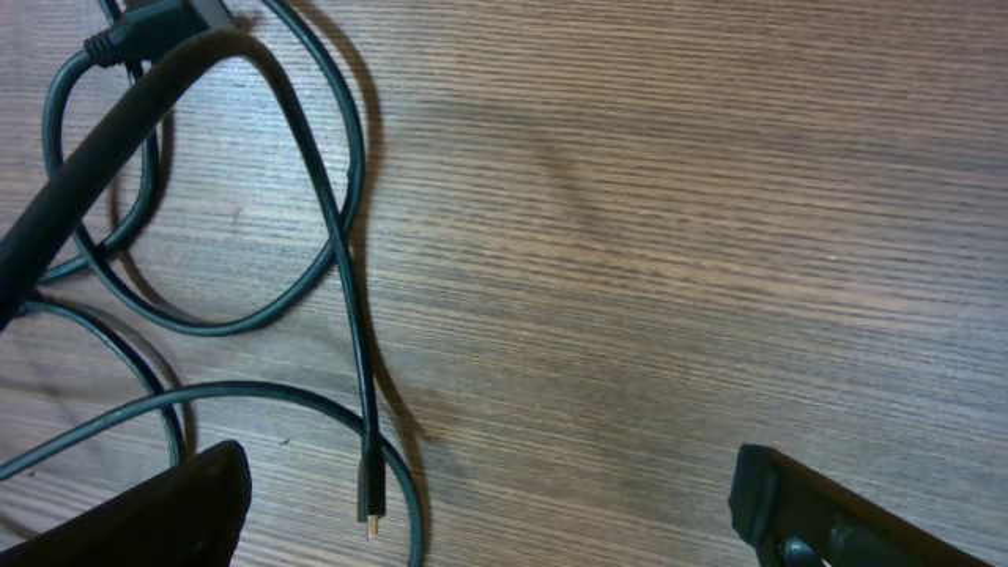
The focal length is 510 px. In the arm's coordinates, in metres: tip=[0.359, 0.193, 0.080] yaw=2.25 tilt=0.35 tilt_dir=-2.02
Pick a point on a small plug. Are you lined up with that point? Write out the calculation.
Small plug: pixel (374, 507)
Spot straight below the gripper: (539, 350)
Gap right in the picture ≈ -0.057 m
Gap up in the picture ≈ -0.057 m
Picture right, in the arm's axes = (cos(yaw), sin(yaw)) = (cos(2.25), sin(2.25)) = (-0.628, 0.778)
Picture up, in the arm's axes = (-sin(yaw), cos(yaw)) = (-0.778, -0.628)
Move = gap right · picture right + gap up · picture up = -0.057 · (-0.628, 0.778) + (-0.057) · (-0.778, -0.628) = (0.080, -0.009) m
New position = tip + move = (0.359, 0.193) + (0.080, -0.009) = (0.439, 0.184) m
Distance to move = √(0.080² + (-0.009)²) = 0.081 m
Lined up (within 0.02 m)? 0.081 ≥ 0.02, so no
